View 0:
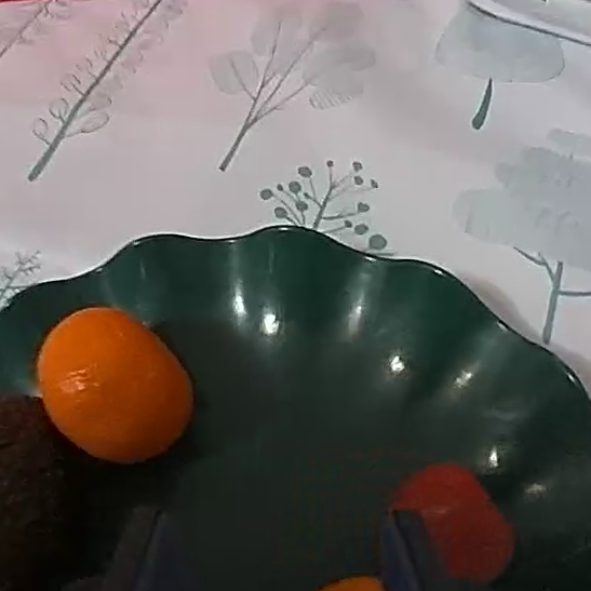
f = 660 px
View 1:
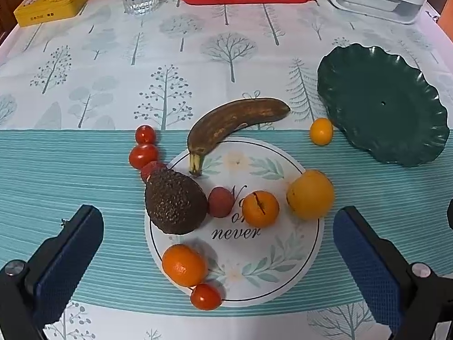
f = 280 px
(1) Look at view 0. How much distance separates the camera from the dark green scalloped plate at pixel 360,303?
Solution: ~191 millimeters
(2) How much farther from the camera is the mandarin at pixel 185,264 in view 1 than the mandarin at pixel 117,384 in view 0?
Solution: 69 millimeters
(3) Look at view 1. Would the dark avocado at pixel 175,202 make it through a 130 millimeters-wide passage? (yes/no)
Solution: yes
